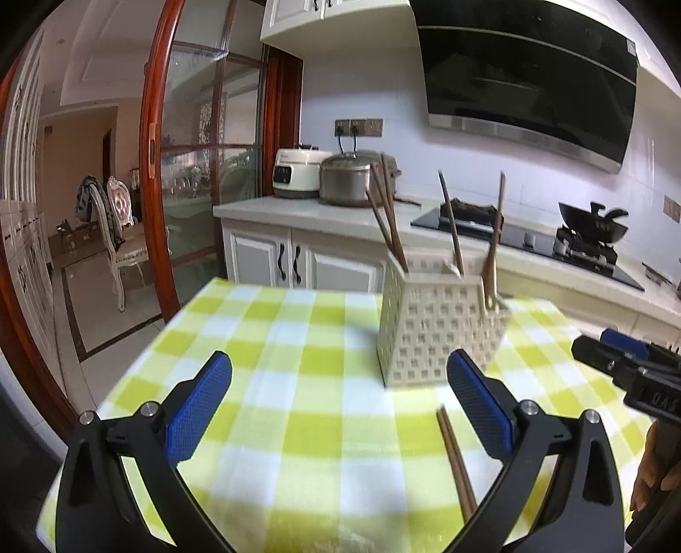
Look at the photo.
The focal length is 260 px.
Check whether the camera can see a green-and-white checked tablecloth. yes
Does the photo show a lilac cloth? no
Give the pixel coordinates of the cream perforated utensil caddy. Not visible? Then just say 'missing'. [439, 328]
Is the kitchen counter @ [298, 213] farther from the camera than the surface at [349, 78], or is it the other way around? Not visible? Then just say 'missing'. the surface at [349, 78]
